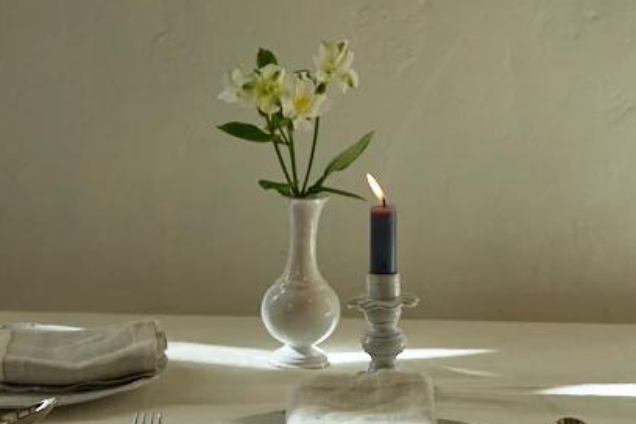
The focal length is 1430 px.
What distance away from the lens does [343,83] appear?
1.62 meters

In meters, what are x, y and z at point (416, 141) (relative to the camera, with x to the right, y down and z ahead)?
(0.14, -0.10, 1.97)

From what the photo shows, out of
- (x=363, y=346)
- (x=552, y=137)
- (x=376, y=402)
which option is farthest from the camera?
(x=552, y=137)

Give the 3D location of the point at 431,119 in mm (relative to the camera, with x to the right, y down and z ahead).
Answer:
(156, -128, 1966)

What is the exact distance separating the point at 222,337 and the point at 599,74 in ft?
2.07

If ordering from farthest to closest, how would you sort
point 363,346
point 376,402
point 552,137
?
point 552,137, point 363,346, point 376,402

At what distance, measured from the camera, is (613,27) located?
192cm

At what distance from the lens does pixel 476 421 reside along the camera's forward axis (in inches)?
56.3

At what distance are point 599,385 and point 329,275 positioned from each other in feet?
1.81

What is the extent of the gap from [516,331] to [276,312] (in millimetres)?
363

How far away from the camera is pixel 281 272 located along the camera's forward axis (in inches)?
79.6

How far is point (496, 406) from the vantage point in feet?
4.86

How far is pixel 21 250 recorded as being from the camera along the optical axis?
6.73ft

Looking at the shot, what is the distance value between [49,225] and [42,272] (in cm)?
7

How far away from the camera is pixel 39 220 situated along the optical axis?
204 cm

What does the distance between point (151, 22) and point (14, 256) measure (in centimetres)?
39

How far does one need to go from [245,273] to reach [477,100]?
41 centimetres

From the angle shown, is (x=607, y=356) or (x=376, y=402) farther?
(x=607, y=356)

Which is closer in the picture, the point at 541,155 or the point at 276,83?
the point at 276,83

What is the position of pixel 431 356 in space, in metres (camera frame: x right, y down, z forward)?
(0.13, 0.17, 1.67)

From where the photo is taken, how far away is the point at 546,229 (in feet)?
6.49

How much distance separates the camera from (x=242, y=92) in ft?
5.20

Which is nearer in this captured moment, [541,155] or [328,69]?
[328,69]
